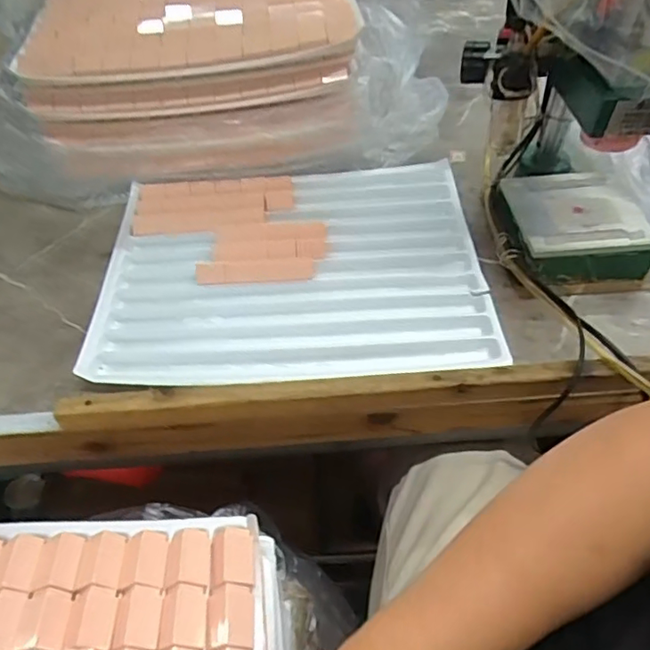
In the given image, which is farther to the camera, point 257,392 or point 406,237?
point 406,237

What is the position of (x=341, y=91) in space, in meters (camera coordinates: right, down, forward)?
(0.018, -0.266, 0.646)

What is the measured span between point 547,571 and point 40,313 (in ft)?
1.728

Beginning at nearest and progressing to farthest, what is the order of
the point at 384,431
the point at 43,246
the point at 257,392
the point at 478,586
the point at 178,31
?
the point at 478,586 < the point at 257,392 < the point at 384,431 < the point at 178,31 < the point at 43,246

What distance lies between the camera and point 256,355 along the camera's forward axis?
1.712 feet

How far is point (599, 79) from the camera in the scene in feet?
1.513

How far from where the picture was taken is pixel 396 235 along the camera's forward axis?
2.072 ft

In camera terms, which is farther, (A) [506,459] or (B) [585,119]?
(A) [506,459]

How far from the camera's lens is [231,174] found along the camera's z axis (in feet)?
2.264

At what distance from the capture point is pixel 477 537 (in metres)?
0.304

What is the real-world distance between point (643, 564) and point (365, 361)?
0.904ft

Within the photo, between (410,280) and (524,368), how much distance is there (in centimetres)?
15.4

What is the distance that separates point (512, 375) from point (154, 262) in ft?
1.267

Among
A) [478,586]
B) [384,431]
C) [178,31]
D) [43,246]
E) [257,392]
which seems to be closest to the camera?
[478,586]

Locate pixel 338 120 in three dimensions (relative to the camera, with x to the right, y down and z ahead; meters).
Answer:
(0.016, -0.241, 0.670)

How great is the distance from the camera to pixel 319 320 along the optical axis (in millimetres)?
549

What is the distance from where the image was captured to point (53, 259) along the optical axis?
634 mm

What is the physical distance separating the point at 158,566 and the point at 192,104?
0.488 metres

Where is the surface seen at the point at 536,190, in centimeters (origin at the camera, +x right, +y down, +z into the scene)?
(22.4, -14.2, 61.3)

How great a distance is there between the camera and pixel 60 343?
21.68 inches

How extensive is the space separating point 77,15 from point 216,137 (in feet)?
0.729

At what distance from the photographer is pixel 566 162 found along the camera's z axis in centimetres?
65.5

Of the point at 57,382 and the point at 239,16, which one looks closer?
the point at 57,382
